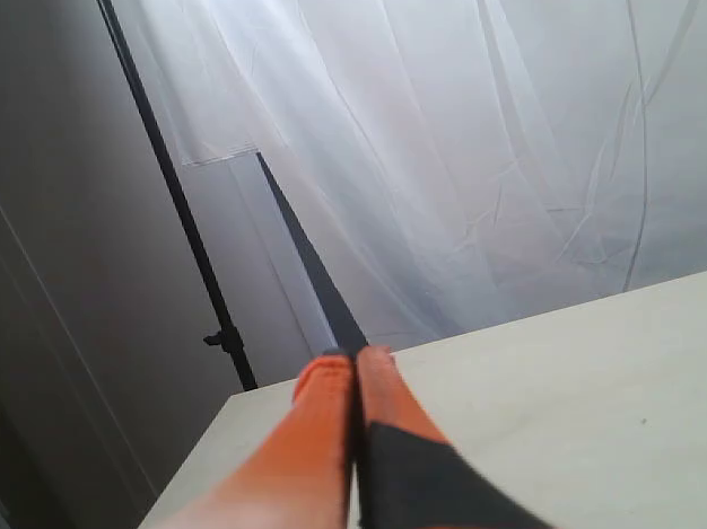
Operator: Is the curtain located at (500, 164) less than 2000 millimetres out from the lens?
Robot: Yes.
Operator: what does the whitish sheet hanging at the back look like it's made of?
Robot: thin, see-through plastic
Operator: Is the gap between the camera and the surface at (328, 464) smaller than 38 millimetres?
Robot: No.
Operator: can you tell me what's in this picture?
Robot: a blurry orange and black gripper reaches over an empty pale tabletop, with a whitish hanging sheet and a dark pole behind it.
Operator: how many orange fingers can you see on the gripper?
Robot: two of them
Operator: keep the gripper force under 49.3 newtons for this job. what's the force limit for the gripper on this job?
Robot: 49.3 newtons
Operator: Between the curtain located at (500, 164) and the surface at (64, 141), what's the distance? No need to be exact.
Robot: Roughly 767 millimetres.
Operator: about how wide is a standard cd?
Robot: a standard cd is about 12 centimeters across.
